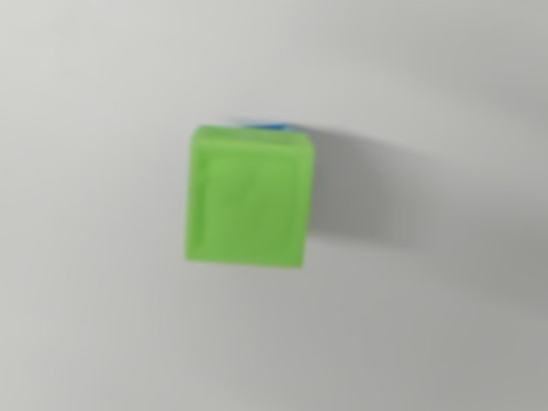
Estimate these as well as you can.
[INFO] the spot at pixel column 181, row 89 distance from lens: 38.3 cm.
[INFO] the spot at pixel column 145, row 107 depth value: 38.5 cm.
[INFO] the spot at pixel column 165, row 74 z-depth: 38.1 cm.
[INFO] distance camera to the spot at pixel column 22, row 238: 40.0 cm.
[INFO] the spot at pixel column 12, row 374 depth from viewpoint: 41.7 cm.
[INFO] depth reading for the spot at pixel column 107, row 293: 40.8 cm.
